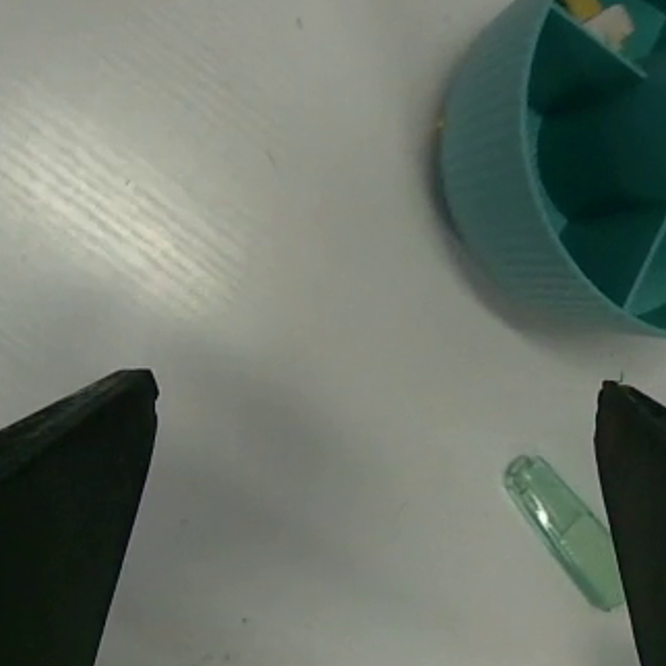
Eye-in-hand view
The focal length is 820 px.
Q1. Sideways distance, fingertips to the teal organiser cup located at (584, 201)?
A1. 7.6 centimeters right, more or less.

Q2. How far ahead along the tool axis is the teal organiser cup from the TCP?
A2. 15.4 centimeters ahead.

